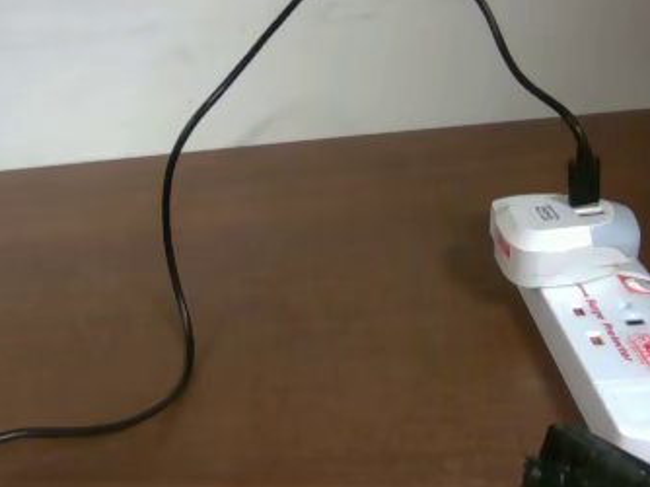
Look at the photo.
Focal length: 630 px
[request] Starting a slow upward pan at the bottom of the picture, which would a viewer see before the other: the socket seen at column 625, row 336 or the plug seen at column 584, row 178?
[reply] the socket
[request] From the wrist camera's view, which side of the socket seen at column 625, row 336 faces toward the gripper: left or right?
[reply] left
[request] In a per-half count of items, which half's total, right or left, does the plug seen at column 584, row 178 add to?
[reply] right
[request] If you read the image row by row starting at the top edge, which of the socket seen at column 625, row 336 or the plug seen at column 584, row 178 comes up first?
[reply] the plug
